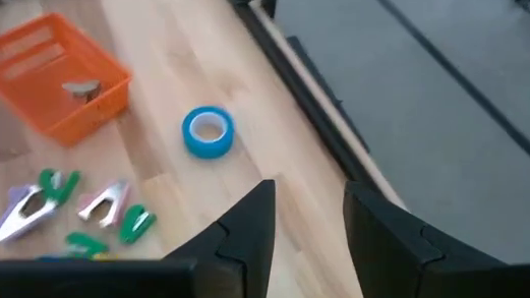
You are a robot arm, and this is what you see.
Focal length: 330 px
the blue tape roll at (210, 115) aperture needed (mm): 60
